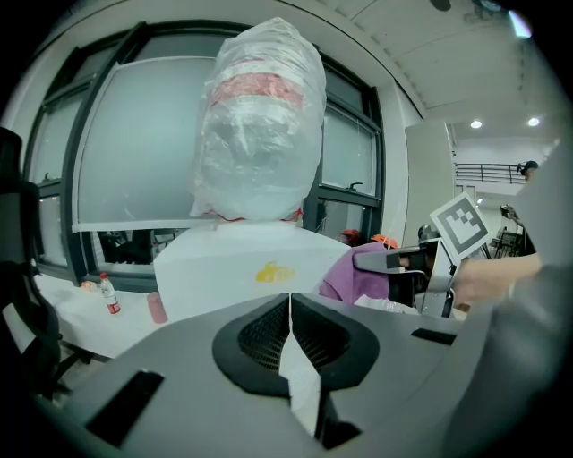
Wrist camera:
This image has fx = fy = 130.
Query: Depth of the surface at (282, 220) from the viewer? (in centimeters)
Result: About 27.4 centimeters.
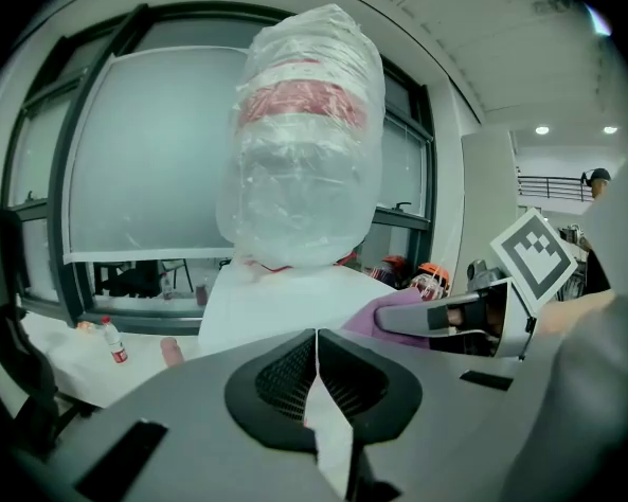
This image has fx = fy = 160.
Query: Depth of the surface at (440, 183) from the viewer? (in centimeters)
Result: About 109.9 centimeters.
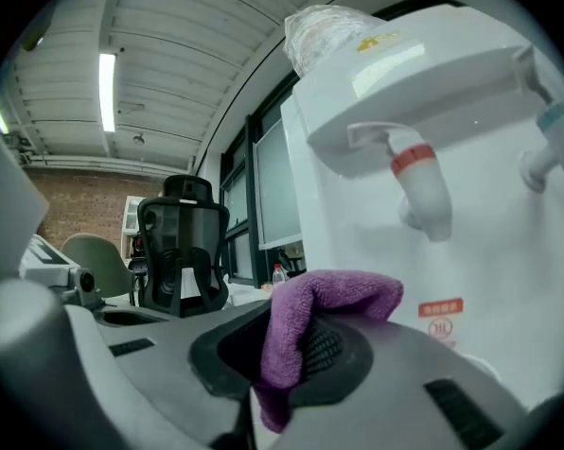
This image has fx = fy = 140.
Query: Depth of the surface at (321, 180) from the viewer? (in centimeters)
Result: About 11.5 centimeters.
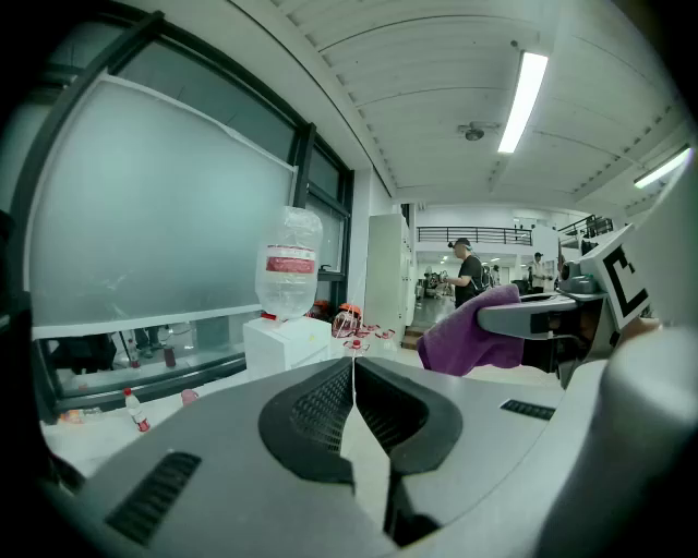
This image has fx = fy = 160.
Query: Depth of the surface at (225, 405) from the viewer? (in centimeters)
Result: About 4.9 centimeters.
